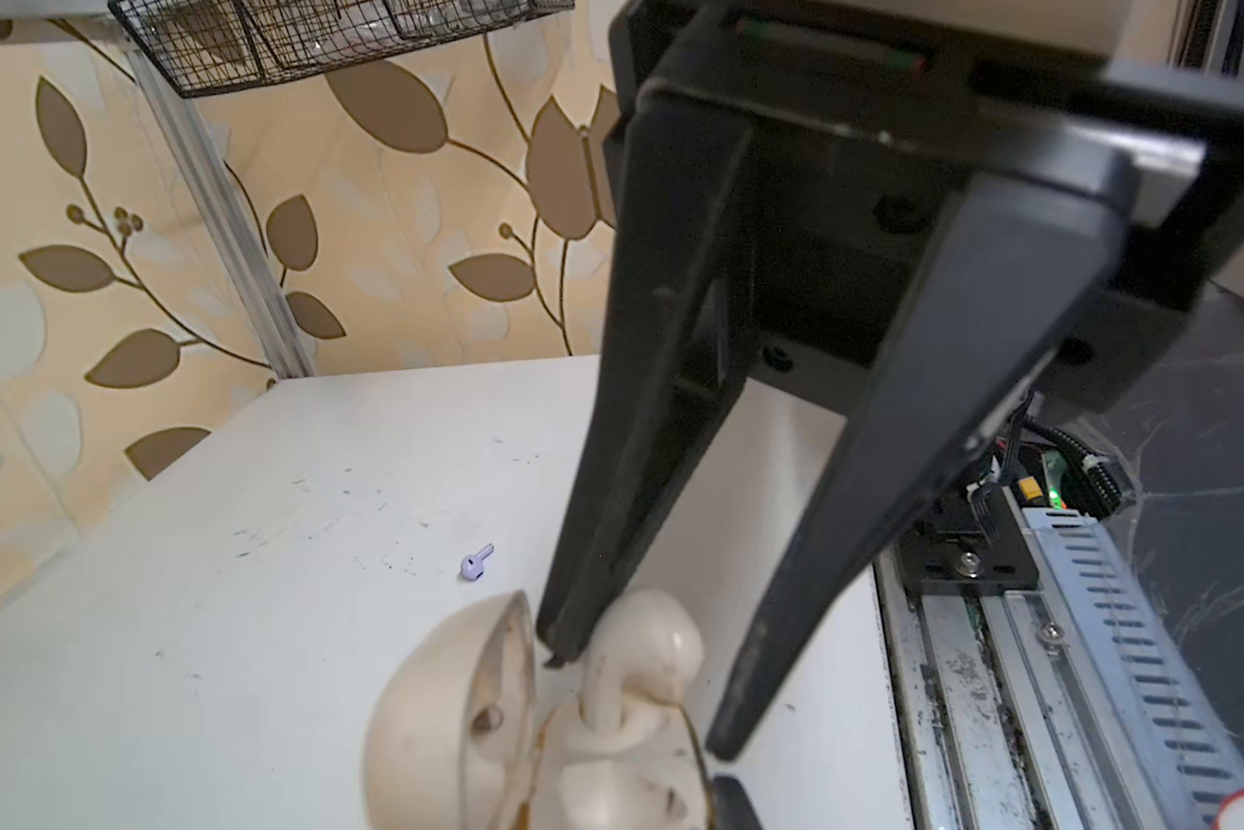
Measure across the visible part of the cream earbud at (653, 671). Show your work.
Actual size ≈ 1.6 cm
Endpoints: (588, 648), (690, 684)
Apparent size = √((690 − 588)² + (684 − 648)²) = 108 px
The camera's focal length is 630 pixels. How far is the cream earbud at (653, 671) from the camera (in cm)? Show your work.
Depth = focal length × actual size ÷ apparent size = 630 × 1.6 ÷ 108 = 9.3 cm
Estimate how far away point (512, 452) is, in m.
0.577
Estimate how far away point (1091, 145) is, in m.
0.082
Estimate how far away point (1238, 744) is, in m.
0.264
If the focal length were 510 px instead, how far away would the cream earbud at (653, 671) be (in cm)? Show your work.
Depth = focal length × actual size ÷ apparent size = 510 × 1.6 ÷ 108 = 7.6 cm
